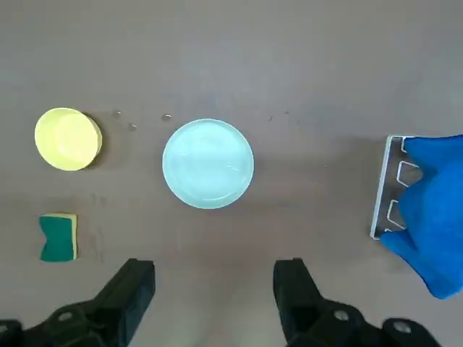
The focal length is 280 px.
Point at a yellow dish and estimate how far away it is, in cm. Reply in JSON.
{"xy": [68, 139], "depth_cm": 56.3}
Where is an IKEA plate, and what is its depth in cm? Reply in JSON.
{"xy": [207, 163], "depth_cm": 58.0}
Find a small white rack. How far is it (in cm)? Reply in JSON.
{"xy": [387, 187], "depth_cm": 59.8}
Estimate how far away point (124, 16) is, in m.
0.521
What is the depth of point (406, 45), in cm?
53.6
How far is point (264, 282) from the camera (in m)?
0.644
